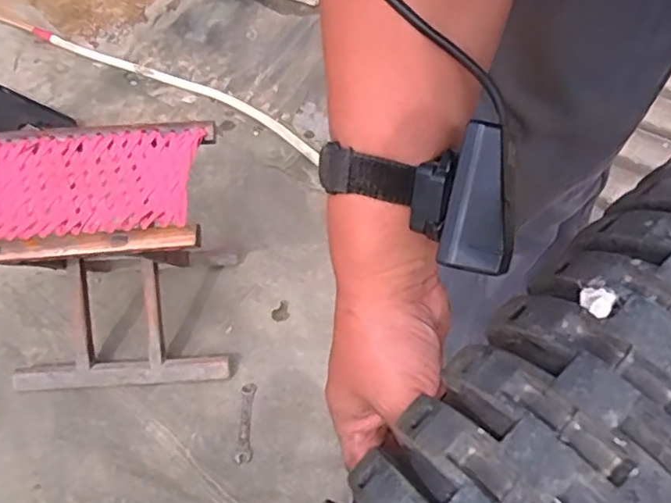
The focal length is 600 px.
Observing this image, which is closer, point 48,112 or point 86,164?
point 86,164

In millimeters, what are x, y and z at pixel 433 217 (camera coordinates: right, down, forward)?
(47, -16, 294)

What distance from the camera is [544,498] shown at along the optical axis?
0.319ft

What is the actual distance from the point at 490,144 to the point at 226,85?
1251 millimetres

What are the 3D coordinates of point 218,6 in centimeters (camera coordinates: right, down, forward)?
(-30.6, -63.9, 156.3)

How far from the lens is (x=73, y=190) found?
2.448ft

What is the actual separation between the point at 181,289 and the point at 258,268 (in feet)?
0.444

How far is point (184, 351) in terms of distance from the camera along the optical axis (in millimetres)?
922

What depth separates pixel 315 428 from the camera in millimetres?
816

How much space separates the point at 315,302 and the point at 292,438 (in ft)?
0.773

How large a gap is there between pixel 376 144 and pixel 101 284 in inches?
32.77

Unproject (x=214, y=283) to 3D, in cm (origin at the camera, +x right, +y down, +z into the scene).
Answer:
(-20.6, 5.5, 101.8)

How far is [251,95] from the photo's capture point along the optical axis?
1.413 meters

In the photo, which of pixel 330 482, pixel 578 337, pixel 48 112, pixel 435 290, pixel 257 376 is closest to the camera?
pixel 578 337

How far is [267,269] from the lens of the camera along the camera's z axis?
1039 mm

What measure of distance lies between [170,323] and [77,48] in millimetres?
918

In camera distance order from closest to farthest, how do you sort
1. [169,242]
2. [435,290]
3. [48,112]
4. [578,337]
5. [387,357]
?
[578,337], [387,357], [435,290], [169,242], [48,112]

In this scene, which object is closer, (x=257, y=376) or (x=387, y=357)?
(x=387, y=357)

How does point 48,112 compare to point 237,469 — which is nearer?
point 237,469

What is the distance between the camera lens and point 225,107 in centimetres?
138.0

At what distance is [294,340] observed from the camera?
36.55 inches

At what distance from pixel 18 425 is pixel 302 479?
1.362 ft

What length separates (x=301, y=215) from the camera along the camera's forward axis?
3.701 ft
